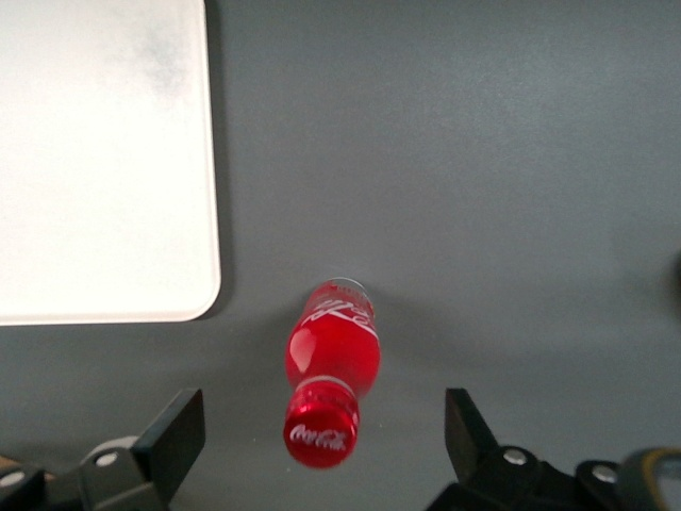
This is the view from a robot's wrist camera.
How far are the bottle at column 331, row 367 and the surface at column 500, row 338 from each other?
About 202 millimetres, straight-line.
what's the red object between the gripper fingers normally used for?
holding a drink
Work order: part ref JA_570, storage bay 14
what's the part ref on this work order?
The part ref is JA_570.
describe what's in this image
A small red Coca-Cola bottle stands on a grey surface between two black gripper fingers, with a white rounded-corner panel or tray at the upper left.
Depth estimate for the tray at column 102, row 161, please.
Estimated at 315 millimetres.
How much distance lies between the surface at column 486, row 153 and the tray at column 102, row 161, point to point?
Straight line: 296 millimetres.
Between the bottle at column 331, row 367 and the surface at column 494, row 194, how much farther out is the latter?
Roughly 139 millimetres.
